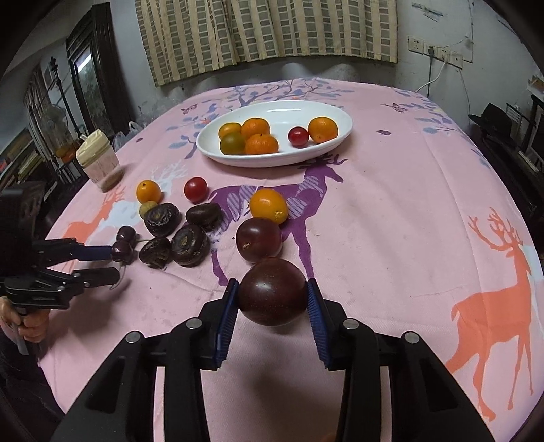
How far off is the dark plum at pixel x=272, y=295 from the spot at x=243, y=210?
5.6 inches

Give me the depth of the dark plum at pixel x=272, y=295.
3.9 inches

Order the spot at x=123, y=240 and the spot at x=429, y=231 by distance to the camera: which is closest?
The spot at x=429, y=231

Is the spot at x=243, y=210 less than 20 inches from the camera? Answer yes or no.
Yes

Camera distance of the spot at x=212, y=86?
40.2 inches

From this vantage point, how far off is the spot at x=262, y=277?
4.1 inches

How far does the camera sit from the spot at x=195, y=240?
7.3 inches

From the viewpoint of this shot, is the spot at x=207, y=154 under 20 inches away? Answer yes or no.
Yes

